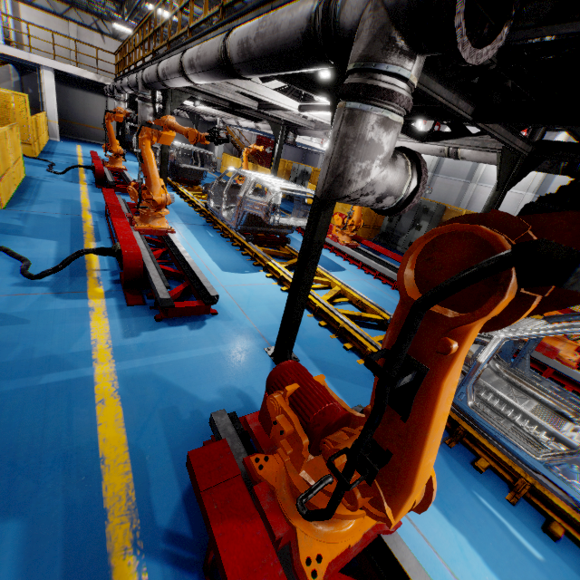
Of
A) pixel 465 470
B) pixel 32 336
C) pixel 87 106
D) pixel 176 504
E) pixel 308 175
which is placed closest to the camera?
pixel 176 504

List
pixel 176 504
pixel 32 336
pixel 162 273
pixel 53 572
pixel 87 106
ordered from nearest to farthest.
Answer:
pixel 53 572
pixel 176 504
pixel 32 336
pixel 162 273
pixel 87 106

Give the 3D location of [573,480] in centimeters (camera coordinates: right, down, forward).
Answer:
(233, 157, 238)

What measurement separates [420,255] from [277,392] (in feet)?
4.01

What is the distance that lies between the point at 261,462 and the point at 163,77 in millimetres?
7463

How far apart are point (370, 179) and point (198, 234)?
666 centimetres

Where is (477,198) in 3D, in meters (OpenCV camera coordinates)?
(14.97, -7.36, 23.20)

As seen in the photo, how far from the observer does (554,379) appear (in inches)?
201

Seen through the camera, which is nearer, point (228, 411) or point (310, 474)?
point (310, 474)

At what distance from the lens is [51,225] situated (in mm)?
6168

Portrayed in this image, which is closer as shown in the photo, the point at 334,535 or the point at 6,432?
the point at 334,535

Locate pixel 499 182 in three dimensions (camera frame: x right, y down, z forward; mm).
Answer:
(3597, -1841, 4973)

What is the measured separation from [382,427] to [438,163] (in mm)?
29872

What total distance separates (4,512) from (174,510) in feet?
3.44

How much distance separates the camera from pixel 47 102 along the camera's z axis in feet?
55.6

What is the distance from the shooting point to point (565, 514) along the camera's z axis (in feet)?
8.86

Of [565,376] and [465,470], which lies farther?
[565,376]

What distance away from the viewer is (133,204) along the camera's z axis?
8352mm

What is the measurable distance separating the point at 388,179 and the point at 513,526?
3.23m

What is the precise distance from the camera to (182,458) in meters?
2.45

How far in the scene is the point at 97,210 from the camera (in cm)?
774

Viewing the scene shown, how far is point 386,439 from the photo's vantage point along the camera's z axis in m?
1.18

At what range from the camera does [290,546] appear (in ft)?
5.64
